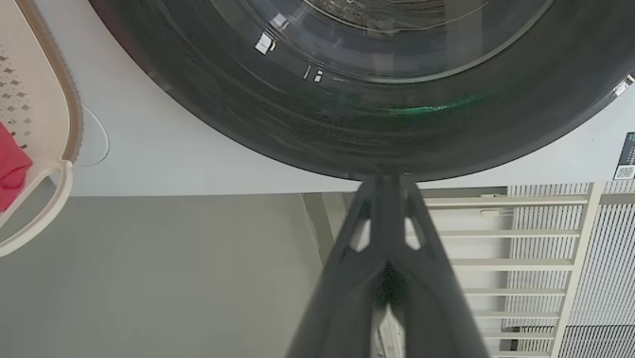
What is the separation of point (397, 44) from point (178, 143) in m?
0.273

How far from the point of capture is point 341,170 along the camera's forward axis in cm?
46.2

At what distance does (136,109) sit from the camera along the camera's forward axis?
52.4cm

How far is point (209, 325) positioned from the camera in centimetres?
109.6

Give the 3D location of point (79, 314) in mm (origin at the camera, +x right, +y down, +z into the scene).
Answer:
(-334, 193, 722)

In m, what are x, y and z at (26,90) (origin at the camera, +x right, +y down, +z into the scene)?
(-0.283, -0.088, 0.489)

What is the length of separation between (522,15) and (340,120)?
0.624 feet

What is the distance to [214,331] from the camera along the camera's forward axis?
1.121 metres

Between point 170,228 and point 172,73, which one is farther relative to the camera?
point 170,228

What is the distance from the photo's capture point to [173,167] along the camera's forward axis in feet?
1.892

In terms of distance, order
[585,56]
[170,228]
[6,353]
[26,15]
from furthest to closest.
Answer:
1. [170,228]
2. [6,353]
3. [26,15]
4. [585,56]

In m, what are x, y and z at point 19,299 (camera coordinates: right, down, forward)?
(-0.360, 0.147, 0.626)

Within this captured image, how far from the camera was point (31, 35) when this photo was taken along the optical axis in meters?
0.465

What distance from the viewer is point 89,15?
0.456m

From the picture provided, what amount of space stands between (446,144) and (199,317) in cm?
79.9

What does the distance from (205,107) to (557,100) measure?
320 millimetres

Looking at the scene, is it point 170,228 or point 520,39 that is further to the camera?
point 170,228

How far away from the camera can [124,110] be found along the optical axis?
0.527 m

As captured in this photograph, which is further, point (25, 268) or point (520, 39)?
point (25, 268)

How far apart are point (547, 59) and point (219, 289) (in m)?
0.954

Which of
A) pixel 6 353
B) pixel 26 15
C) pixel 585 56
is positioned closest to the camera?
pixel 585 56

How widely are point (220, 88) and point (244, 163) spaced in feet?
0.453

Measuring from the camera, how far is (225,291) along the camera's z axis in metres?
1.183
